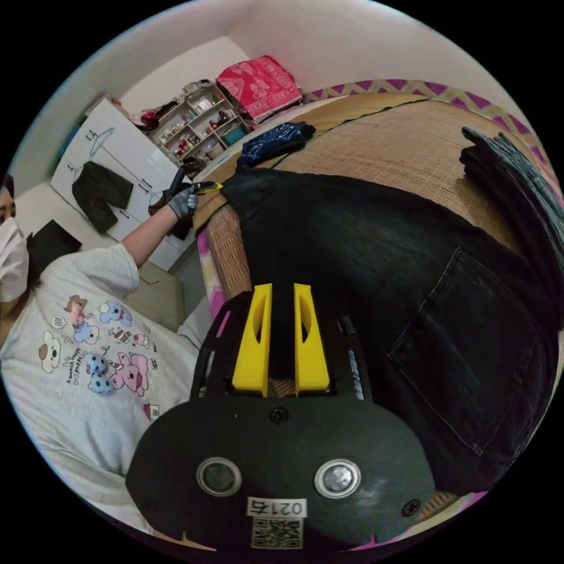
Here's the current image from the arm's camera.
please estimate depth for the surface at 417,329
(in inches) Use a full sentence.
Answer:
From the look of it, the surface at 417,329 is 5.9 inches from the camera.
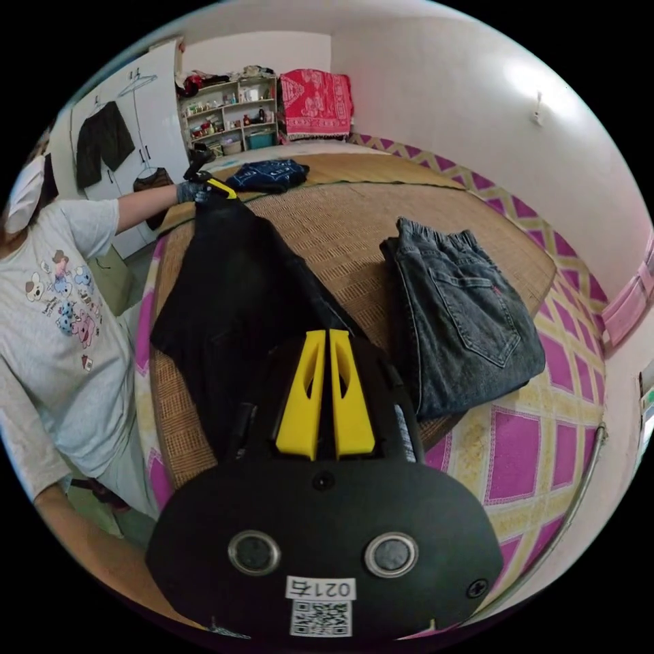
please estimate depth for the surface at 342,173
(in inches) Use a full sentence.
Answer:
From the look of it, the surface at 342,173 is 36.4 inches from the camera.
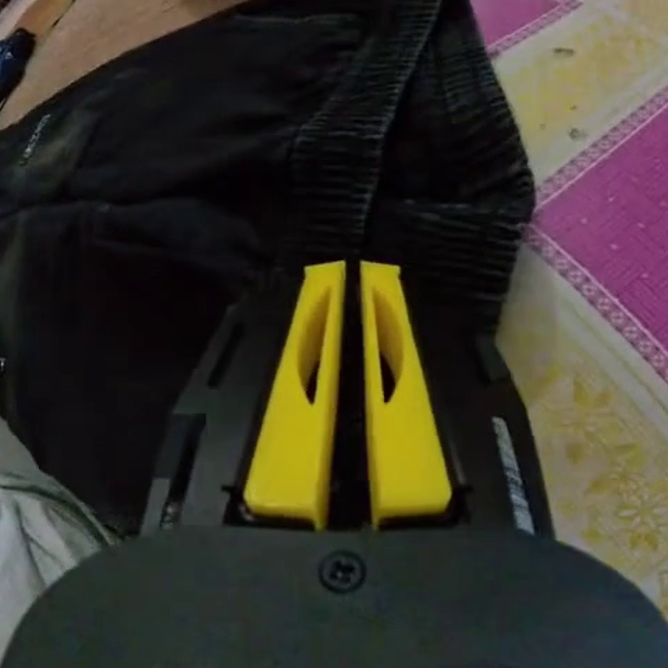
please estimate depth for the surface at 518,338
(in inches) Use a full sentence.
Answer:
From the look of it, the surface at 518,338 is 7.2 inches from the camera.
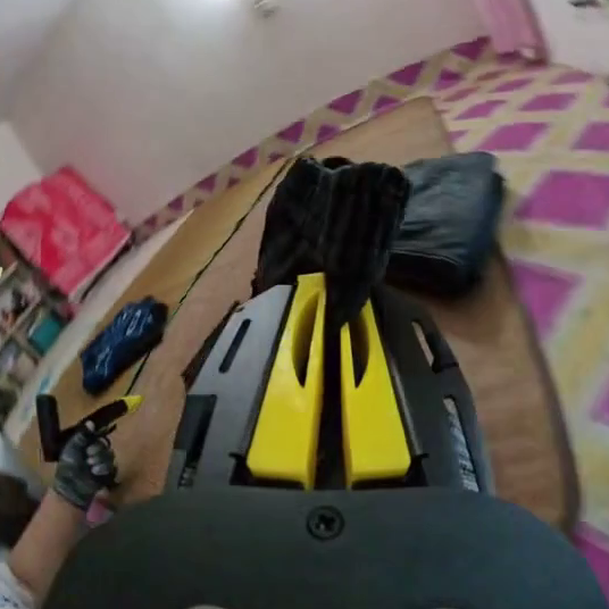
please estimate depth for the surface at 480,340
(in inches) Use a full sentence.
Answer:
From the look of it, the surface at 480,340 is 15.7 inches from the camera.
